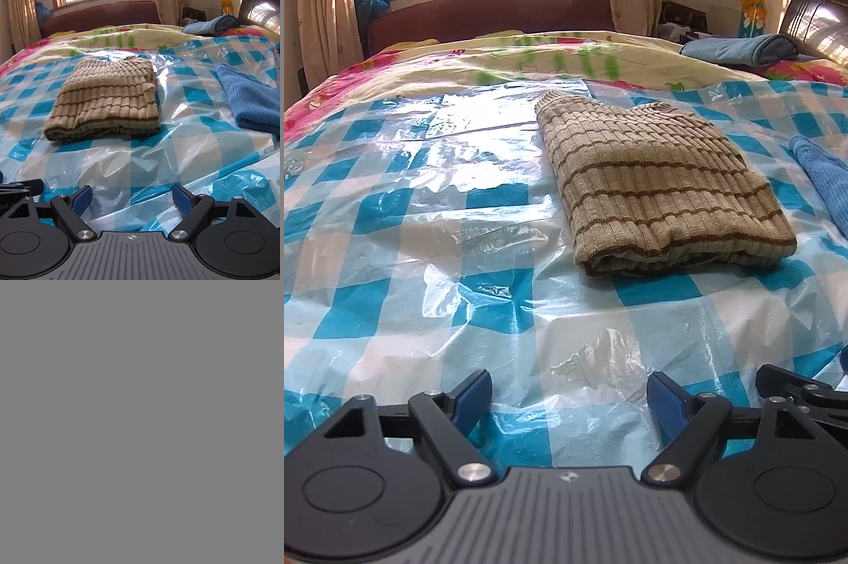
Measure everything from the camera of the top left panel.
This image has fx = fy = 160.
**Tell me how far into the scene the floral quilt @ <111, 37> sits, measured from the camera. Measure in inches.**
Looks like 23.2 inches.

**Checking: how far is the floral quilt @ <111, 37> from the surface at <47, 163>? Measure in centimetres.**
roughly 63.0 centimetres

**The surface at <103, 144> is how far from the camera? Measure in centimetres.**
I'd say 20.8 centimetres.

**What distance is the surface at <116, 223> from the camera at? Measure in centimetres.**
It's about 13.7 centimetres away.

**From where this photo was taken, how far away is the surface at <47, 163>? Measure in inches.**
It's about 7.1 inches away.

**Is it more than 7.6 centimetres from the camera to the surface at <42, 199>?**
yes

